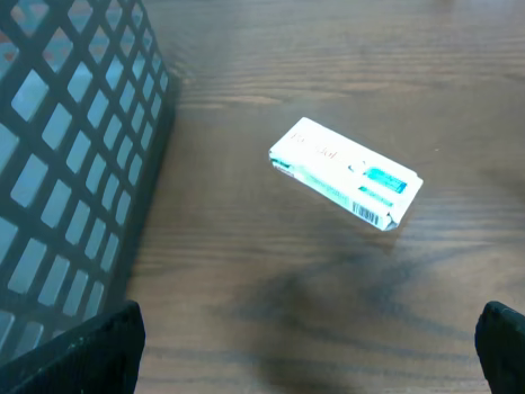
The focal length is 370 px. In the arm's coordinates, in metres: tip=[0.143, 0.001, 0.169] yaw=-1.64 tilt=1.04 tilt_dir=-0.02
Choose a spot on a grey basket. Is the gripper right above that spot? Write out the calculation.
Grey basket: pixel (60, 96)
Going straight down, the gripper lands at: (330, 389)
Offset right in the picture ≈ -0.143 m
Offset up in the picture ≈ 0.132 m
Picture right, in the arm's axes = (cos(yaw), sin(yaw)) = (cos(-1.64), sin(-1.64)) = (-0.069, -0.998)
Picture up, in the arm's axes = (-sin(yaw), cos(yaw)) = (0.998, -0.069)
Move = offset right × picture right + offset up × picture up = -0.143 × (-0.069, -0.998) + 0.132 × (0.998, -0.069) = (0.142, 0.134) m
New position = tip + move = (0.143, 0.001) + (0.142, 0.134) = (0.285, 0.135) m
Length of the move = √(0.142² + 0.134²) = 0.195 m
Lined up (within 0.02 m)? 0.195 ≥ 0.02, so no
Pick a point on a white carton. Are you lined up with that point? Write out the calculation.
White carton: pixel (367, 184)
Going straight down, the gripper lands at: (330, 389)
Offset right in the picture ≈ 0.035 m
Offset up in the picture ≈ 0.148 m
Picture right, in the arm's axes = (cos(yaw), sin(yaw)) = (cos(-1.64), sin(-1.64)) = (-0.069, -0.998)
Picture up, in the arm's axes = (-sin(yaw), cos(yaw)) = (0.998, -0.069)
Move = offset right × picture right + offset up × picture up = 0.035 × (-0.069, -0.998) + 0.148 × (0.998, -0.069) = (0.145, -0.045) m
New position = tip + move = (0.143, 0.001) + (0.145, -0.045) = (0.288, -0.044) m
Length of the move = √(0.145² + (-0.045)²) = 0.152 m
Lined up (within 0.02 m)? 0.152 ≥ 0.02, so no
